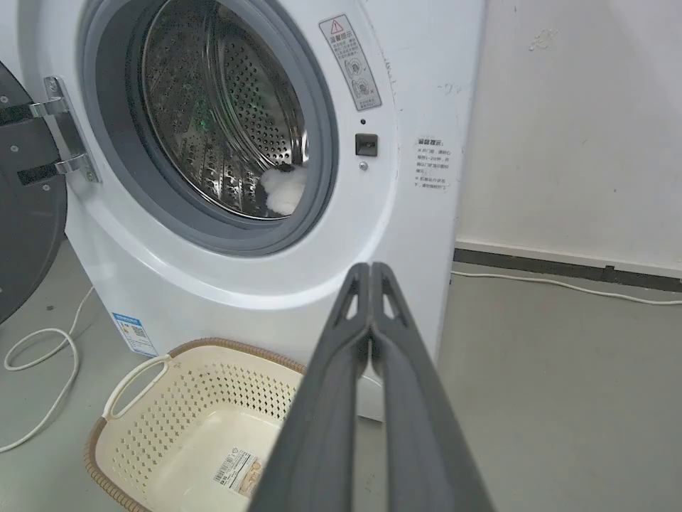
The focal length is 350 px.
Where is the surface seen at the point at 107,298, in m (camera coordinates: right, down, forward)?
(-0.425, 0.077, 0.651)

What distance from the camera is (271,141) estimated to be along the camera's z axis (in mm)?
776

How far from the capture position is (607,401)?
23.47 inches

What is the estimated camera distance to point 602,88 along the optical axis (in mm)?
649

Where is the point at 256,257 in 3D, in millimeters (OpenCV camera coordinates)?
(-117, 2, 491)

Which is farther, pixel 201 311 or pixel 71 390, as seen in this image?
pixel 71 390

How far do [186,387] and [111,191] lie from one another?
0.333 meters

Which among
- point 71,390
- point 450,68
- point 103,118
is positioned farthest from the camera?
point 71,390

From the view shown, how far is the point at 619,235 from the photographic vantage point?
2.550 feet

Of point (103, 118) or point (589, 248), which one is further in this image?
point (589, 248)

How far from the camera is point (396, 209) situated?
350mm

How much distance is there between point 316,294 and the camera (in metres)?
0.464

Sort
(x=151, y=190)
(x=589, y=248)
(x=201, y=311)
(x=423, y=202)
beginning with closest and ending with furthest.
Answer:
(x=423, y=202) → (x=151, y=190) → (x=201, y=311) → (x=589, y=248)

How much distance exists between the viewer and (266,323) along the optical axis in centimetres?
52.5

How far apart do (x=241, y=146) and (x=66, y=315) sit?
2.104 feet

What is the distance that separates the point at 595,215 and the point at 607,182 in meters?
0.081

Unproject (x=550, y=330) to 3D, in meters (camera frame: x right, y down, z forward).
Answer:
(0.468, 0.166, 0.743)

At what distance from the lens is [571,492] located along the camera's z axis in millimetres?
487

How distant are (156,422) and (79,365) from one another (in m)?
0.341

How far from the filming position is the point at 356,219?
394 millimetres

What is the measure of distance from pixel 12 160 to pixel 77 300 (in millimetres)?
642

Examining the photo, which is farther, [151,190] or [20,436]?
[20,436]

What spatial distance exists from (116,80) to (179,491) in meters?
0.587
